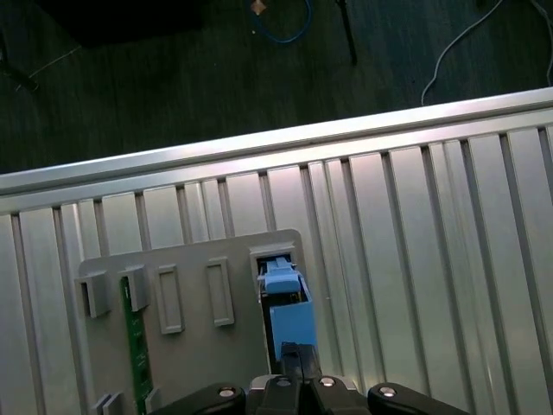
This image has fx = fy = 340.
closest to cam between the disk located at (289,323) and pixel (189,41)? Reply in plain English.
Between the disk located at (289,323) and pixel (189,41), the lens is nearest to the disk located at (289,323).

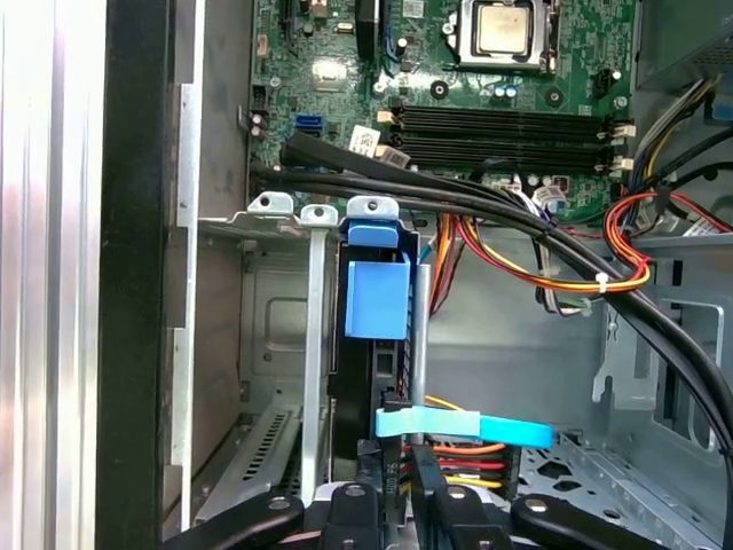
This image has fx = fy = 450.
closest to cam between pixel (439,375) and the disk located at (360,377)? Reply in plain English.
Between pixel (439,375) and the disk located at (360,377), the lens is nearest to the disk located at (360,377).

